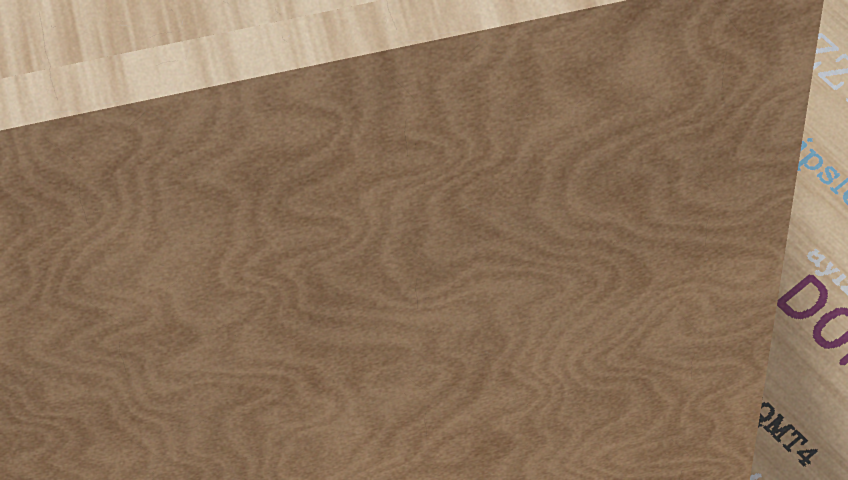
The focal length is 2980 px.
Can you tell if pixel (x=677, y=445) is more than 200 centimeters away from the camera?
no
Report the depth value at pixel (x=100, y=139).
52 centimeters
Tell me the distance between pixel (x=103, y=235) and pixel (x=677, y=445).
19 centimeters
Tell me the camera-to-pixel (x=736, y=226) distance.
60 centimeters
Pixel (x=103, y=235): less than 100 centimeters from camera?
yes
